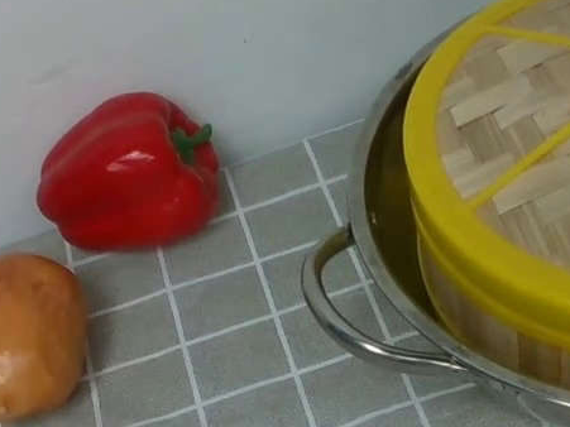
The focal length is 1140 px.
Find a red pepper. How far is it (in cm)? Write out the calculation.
Position in the image: (130, 166)
Edges: (40, 175), (218, 166)
Size in the image = sqrt((218 - 40)^2 + (175 - 166)^2) = 178 px
Real size: about 9.0 cm
Depth = focal length * real size / size in the image = 1140 * 9.0 / 178 = 57.6 cm
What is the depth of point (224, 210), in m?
0.612
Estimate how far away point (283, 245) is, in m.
0.588
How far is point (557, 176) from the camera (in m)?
0.463
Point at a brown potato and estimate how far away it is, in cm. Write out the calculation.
Position in the image: (18, 332)
Edges: (17, 254), (17, 420)
Size in the image = 420 - 254 = 166 px
Real size: about 7.9 cm
Depth = focal length * real size / size in the image = 1140 * 7.9 / 166 = 54.3 cm
